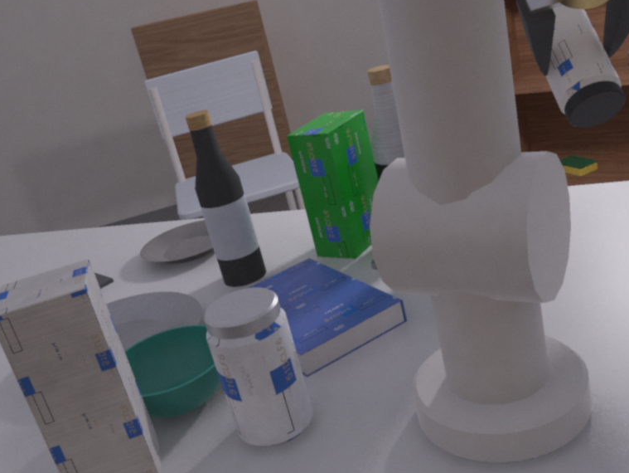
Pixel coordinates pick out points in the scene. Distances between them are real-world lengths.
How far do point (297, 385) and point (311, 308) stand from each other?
0.180m

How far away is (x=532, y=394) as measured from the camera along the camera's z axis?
1.911ft

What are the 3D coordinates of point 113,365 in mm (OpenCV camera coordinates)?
(-163, 104, 598)

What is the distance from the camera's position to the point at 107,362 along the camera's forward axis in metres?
0.596

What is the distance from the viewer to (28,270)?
1.241m

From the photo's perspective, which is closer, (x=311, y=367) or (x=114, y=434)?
(x=114, y=434)

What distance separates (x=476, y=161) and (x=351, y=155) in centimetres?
46.1

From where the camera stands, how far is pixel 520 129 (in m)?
2.369

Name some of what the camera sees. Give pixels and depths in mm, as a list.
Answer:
- plate (179,244): 1176 mm
- jar (258,366): 618 mm
- box (77,378): 594 mm

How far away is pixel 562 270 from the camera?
0.562 metres

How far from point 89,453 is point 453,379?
12.16 inches

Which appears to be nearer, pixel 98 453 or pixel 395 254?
pixel 395 254

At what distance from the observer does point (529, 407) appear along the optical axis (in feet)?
1.866

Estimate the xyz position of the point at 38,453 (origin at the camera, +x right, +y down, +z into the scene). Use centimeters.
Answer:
(-27.4, 21.5, 73.2)

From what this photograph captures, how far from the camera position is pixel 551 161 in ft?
1.749

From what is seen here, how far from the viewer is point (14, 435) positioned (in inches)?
30.48

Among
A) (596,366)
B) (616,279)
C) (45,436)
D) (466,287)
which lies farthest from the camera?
(616,279)

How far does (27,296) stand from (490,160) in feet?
1.211
